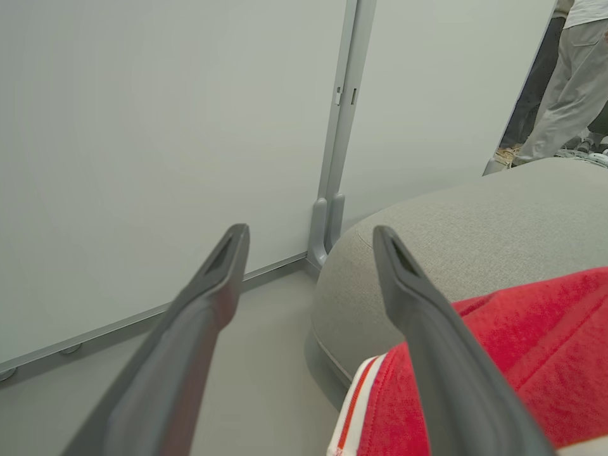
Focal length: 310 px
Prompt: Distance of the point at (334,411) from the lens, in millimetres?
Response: 567 millimetres

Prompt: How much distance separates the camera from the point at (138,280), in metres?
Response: 0.565 metres

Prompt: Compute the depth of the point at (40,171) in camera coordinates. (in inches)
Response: 15.4 inches

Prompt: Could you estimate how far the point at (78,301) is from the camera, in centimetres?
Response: 51.1 centimetres

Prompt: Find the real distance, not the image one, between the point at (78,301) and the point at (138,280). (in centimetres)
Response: 9.8 centimetres

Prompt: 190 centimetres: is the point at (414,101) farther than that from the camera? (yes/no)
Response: No

